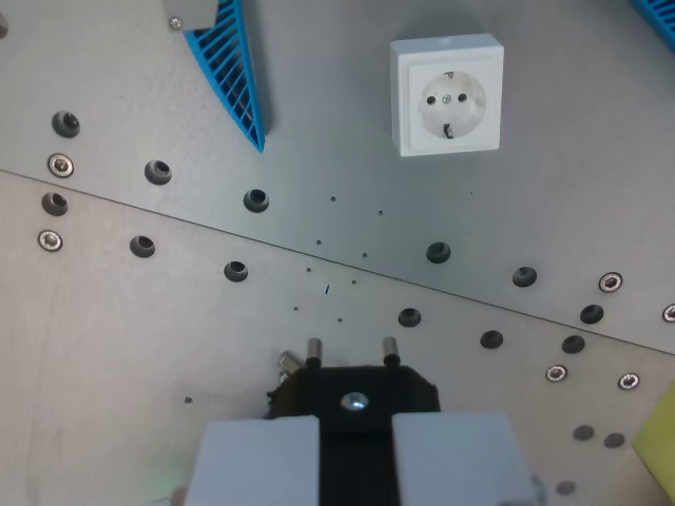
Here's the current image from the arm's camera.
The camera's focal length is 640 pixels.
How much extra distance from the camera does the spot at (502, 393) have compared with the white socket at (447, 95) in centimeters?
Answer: 14.9 cm.
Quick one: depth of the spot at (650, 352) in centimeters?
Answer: 52.3 cm.
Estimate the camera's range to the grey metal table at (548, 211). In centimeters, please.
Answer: 46.4 cm.
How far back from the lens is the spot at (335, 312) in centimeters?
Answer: 50.4 cm.
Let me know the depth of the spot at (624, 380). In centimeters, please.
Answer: 53.5 cm.
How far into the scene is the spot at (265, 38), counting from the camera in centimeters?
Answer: 40.9 cm.
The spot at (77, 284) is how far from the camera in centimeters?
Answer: 49.3 cm.
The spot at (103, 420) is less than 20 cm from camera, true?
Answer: No.
